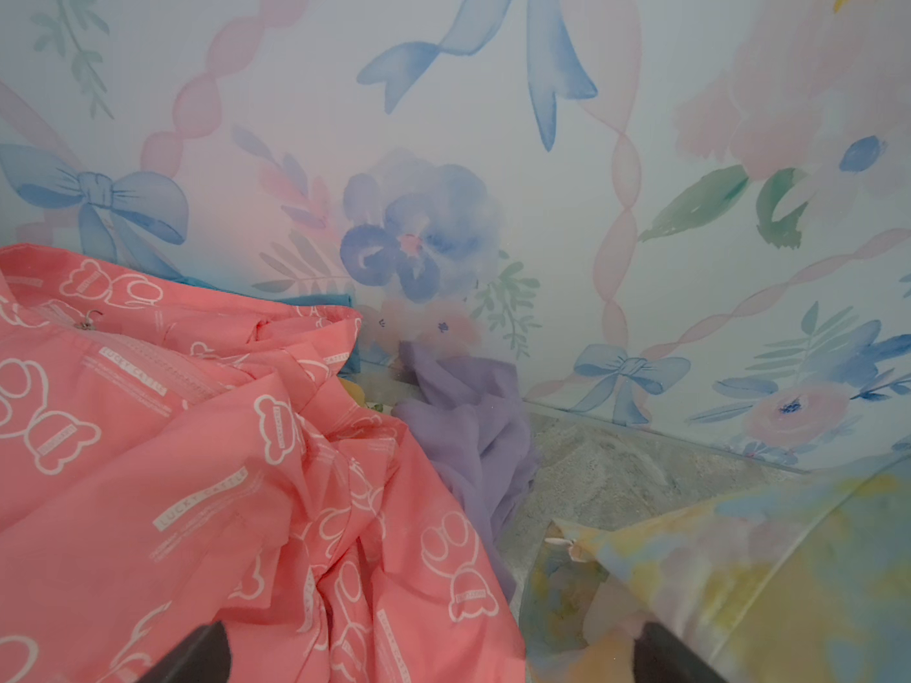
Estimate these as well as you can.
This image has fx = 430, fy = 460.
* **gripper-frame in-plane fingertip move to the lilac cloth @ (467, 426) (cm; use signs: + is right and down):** [3.7, 10.4]
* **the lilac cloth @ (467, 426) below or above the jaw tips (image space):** above
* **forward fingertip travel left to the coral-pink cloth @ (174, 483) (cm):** 9.6
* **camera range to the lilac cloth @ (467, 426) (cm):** 38.1
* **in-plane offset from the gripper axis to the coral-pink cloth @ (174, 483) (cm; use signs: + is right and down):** [-11.1, 3.0]
